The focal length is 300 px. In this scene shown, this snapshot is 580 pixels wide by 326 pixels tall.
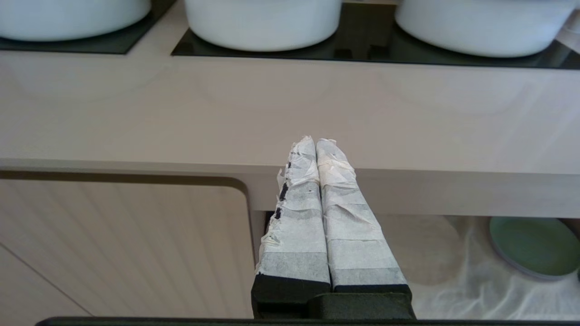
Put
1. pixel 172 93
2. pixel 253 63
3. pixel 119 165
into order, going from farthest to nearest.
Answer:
pixel 253 63 > pixel 172 93 > pixel 119 165

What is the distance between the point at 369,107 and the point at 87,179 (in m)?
0.37

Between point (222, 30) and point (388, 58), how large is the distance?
0.29 meters

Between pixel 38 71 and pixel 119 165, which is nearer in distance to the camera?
pixel 119 165

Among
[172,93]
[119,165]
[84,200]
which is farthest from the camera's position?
[172,93]

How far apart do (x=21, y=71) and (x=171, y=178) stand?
33.7cm

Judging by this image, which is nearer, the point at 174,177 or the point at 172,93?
the point at 174,177

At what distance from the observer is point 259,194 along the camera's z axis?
36.8 cm

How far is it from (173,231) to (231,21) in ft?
1.13

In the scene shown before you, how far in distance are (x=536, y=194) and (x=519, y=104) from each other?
15.2cm

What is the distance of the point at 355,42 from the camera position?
57.6 cm

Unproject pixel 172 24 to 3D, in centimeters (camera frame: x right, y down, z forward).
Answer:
(-24.2, -29.0, 60.7)

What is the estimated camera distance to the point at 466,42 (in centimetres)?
53.0

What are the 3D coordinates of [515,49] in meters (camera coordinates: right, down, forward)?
(0.402, -0.208, 0.525)

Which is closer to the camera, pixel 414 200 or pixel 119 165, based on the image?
pixel 119 165

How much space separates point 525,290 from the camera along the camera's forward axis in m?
0.67

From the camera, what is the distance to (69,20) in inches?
20.19

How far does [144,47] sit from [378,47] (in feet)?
1.41

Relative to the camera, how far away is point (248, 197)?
0.37 metres

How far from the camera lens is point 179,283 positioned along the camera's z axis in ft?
1.74

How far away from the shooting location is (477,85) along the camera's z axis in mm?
477

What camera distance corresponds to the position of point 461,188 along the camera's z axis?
1.174ft

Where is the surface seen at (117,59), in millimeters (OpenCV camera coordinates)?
(-290, -179, 496)
